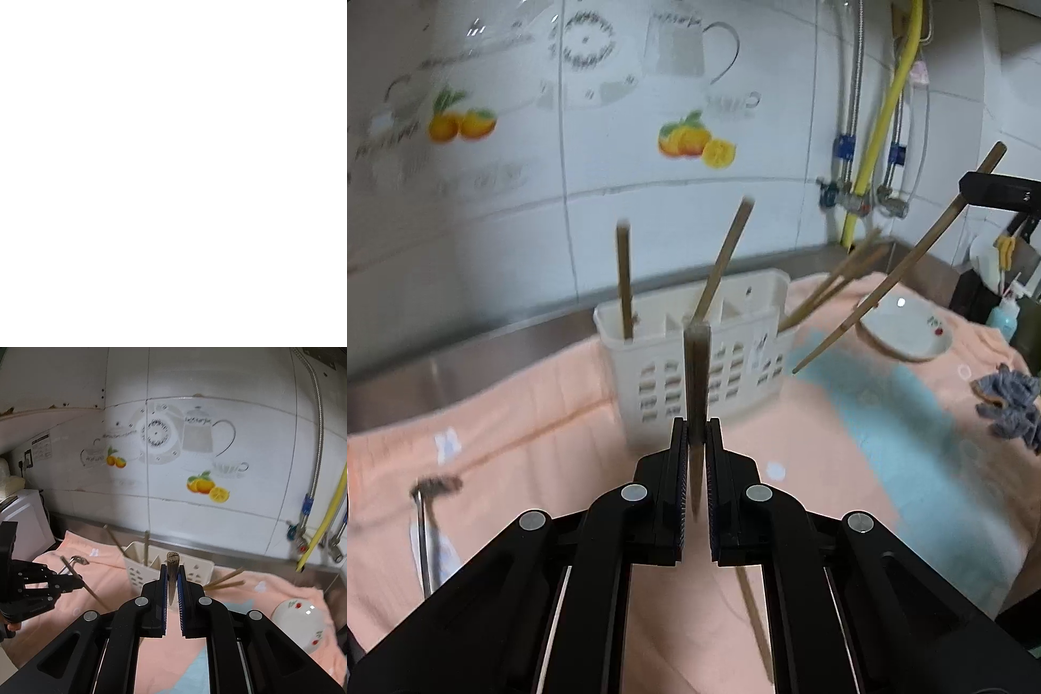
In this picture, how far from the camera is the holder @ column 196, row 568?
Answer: 35.2 cm
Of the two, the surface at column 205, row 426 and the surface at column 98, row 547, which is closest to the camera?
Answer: The surface at column 205, row 426
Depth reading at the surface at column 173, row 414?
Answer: 30.3 cm
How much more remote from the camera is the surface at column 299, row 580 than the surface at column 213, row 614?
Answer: 28.7 cm
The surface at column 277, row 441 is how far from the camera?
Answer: 26.1 cm
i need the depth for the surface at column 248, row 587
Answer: 40.6 cm
